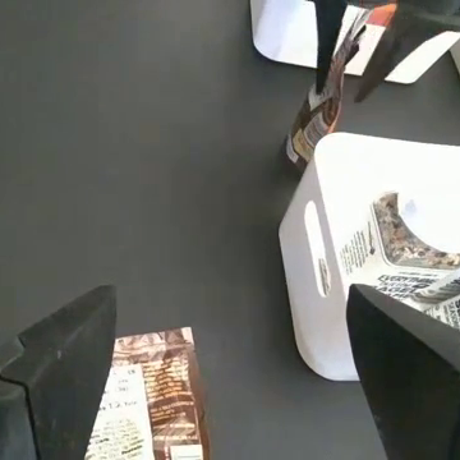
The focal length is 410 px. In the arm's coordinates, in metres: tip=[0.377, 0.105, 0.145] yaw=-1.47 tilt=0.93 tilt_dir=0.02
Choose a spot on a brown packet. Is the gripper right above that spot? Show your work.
Brown packet: pixel (143, 396)
Where the gripper would land: (172, 403)
Error right in the image ~ -0.016 m
Error up in the image ~ 0.004 m
Image right, in the arm's axes = (cos(yaw), sin(yaw)) = (cos(-1.47), sin(-1.47)) = (0.101, -0.995)
Image up, in the arm's axes = (-sin(yaw), cos(yaw)) = (0.995, 0.101)
Move = error right * image right + error up * image up = -0.016 * (0.101, -0.995) + 0.004 * (0.995, 0.101) = (0.002, 0.016) m
Target = tip + move = (0.377, 0.105) + (0.002, 0.016) = (0.379, 0.121) m
Distance to move = sqrt(0.002**2 + 0.016**2) = 0.016 m
Lined up (within 0.02 m)? 0.016 < 0.02, so yes
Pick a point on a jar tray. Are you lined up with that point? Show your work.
Jar tray: pixel (335, 330)
Where the gripper would land: (172, 403)
Error right in the image ~ 0.080 m
Error up in the image ~ 0.028 m
Image right, in the arm's axes = (cos(yaw), sin(yaw)) = (cos(-1.47), sin(-1.47)) = (0.101, -0.995)
Image up, in the arm's axes = (-sin(yaw), cos(yaw)) = (0.995, 0.101)
Move = error right * image right + error up * image up = 0.080 * (0.101, -0.995) + 0.028 * (0.995, 0.101) = (0.036, -0.077) m
Target = tip + move = (0.377, 0.105) + (0.036, -0.077) = (0.413, 0.028) m
Distance to move = sqrt(0.036**2 + (-0.077)**2) = 0.085 m
Lined up (within 0.02 m)? 0.085 >= 0.02, so no
